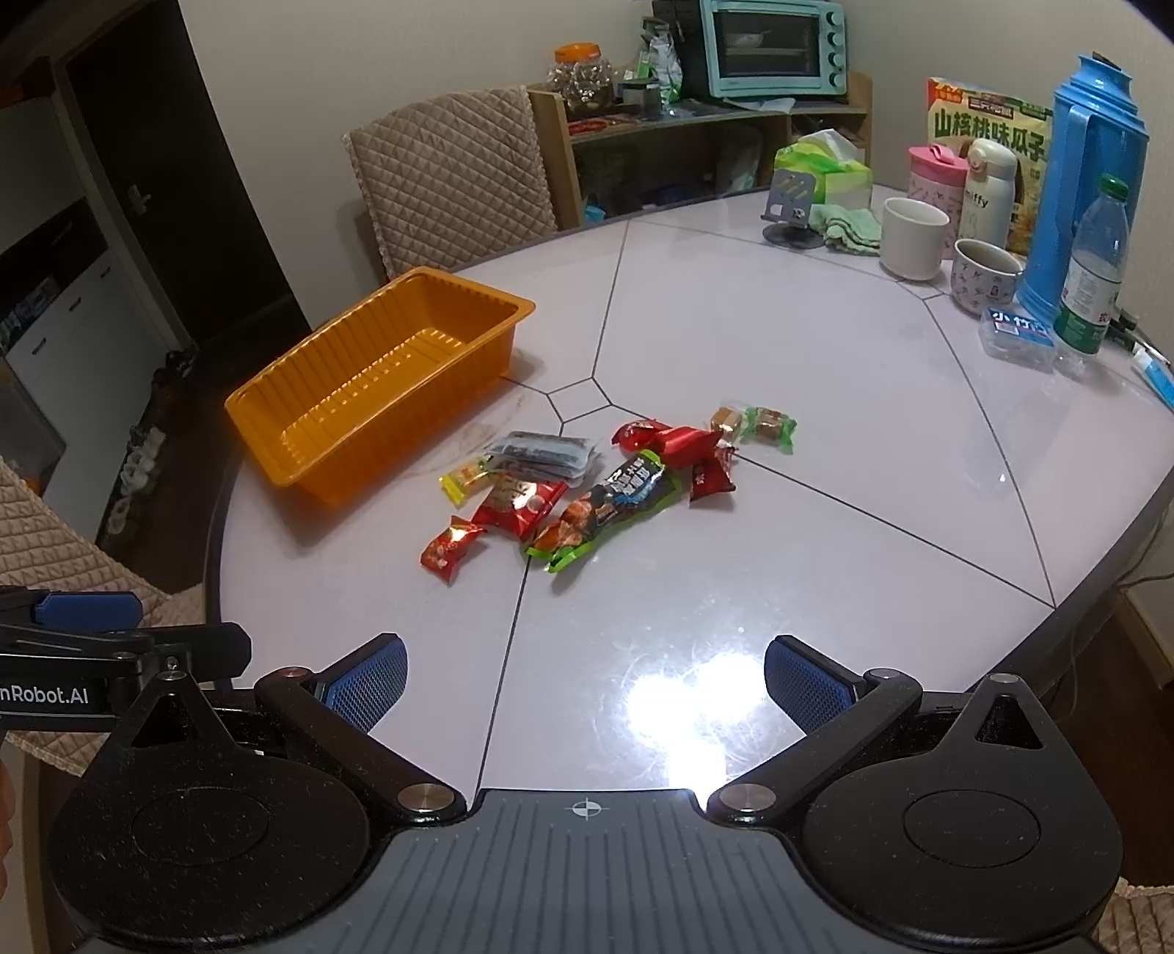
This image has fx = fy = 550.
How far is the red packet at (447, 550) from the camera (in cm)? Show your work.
True size ≈ 4.4 cm
Edges: (433, 572), (467, 521)
Apparent size = sqrt((467 - 433)^2 + (572 - 521)^2) = 61 px
Distance = focal length * true size / apparent size = 550 * 4.4 / 61 = 39.7 cm
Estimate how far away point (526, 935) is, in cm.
3.8
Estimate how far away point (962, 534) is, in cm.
33.3
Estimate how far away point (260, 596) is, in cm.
39.7
